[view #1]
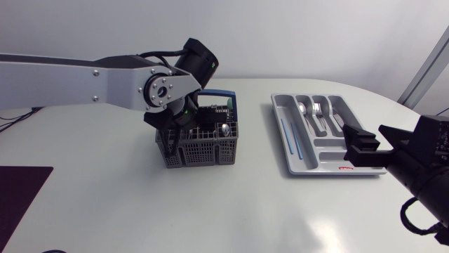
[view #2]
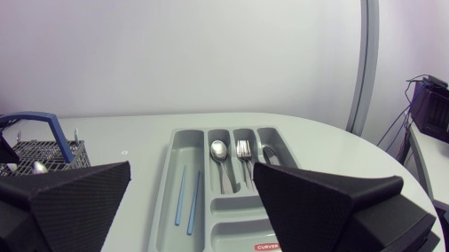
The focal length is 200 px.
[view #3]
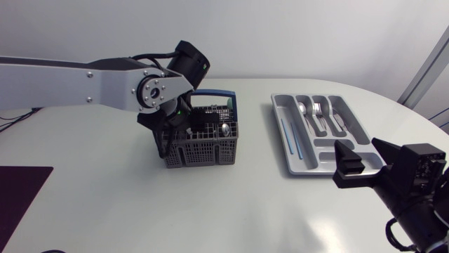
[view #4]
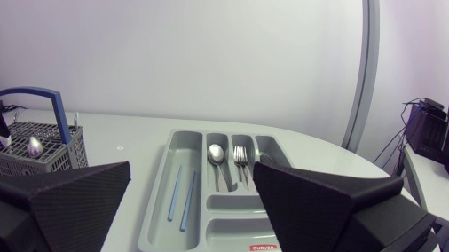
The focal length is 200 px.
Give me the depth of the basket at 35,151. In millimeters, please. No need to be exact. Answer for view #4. 202 millimeters
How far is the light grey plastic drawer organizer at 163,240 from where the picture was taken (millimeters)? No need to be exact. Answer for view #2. 279 millimeters
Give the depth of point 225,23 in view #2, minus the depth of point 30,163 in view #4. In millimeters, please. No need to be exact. 452 millimeters
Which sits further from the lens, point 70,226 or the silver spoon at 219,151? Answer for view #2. the silver spoon at 219,151
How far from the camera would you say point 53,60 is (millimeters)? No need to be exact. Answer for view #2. 580 millimeters
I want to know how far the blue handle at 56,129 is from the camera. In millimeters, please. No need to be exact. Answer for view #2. 239 millimeters
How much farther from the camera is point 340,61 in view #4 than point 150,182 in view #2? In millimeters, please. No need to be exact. 361 millimeters
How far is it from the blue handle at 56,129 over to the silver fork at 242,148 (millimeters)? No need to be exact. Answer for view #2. 421 millimeters
